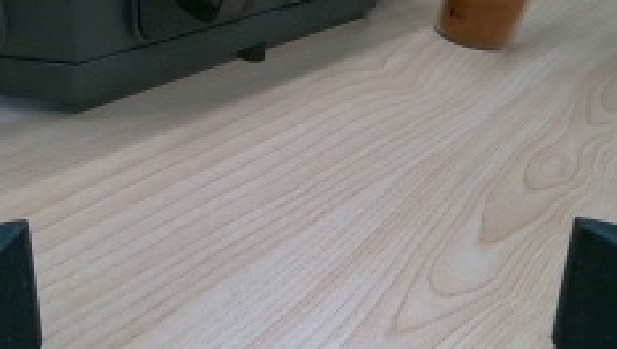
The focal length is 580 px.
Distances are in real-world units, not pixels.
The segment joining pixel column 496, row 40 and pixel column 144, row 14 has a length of twenty-seven centimetres.
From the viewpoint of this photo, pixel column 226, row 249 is twenty-two centimetres away.
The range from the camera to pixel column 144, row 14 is twenty-eight centimetres.
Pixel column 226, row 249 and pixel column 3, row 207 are nine centimetres apart.
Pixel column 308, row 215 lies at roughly twenty-five centimetres from the camera.
